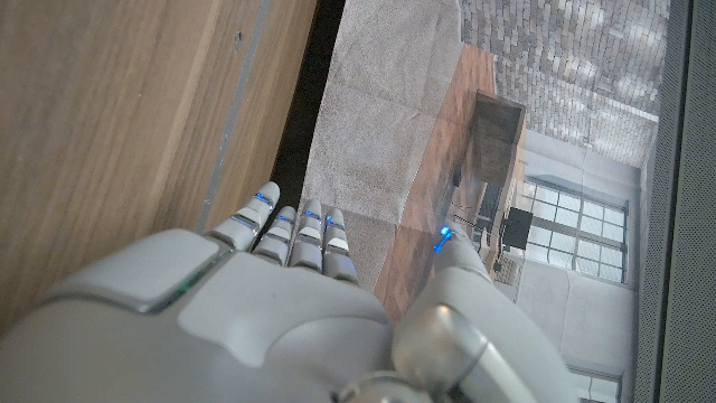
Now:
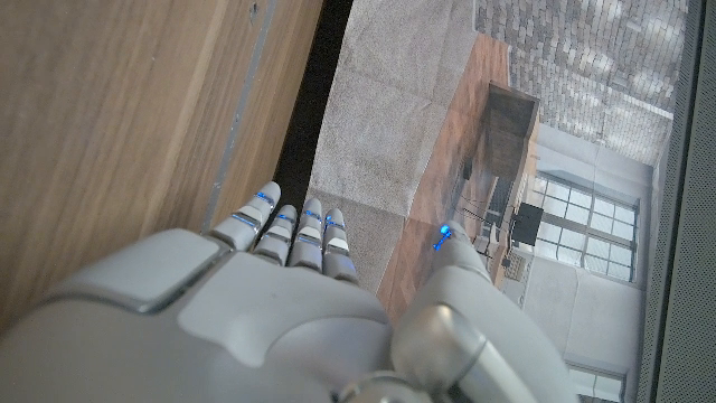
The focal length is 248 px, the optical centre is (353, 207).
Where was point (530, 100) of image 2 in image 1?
[517, 107]
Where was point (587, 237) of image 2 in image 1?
[578, 240]
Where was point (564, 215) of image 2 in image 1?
[554, 218]
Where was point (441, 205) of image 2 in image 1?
[431, 212]
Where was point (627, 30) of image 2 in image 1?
[609, 37]
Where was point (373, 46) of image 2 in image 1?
[361, 60]
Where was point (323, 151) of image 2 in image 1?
[315, 163]
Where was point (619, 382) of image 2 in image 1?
[615, 384]
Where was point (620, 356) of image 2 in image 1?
[614, 357]
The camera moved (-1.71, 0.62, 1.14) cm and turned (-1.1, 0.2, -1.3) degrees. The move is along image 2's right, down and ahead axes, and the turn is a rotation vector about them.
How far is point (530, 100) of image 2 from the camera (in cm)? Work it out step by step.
Match in image 1: (517, 107)
Lens distortion: small, but non-square pixels can throw off triangulation
Estimated depth ≈ 52.4 cm
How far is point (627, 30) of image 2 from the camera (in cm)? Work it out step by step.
Match in image 1: (609, 37)
Lens distortion: small, but non-square pixels can throw off triangulation
Estimated depth ≈ 57.1 cm
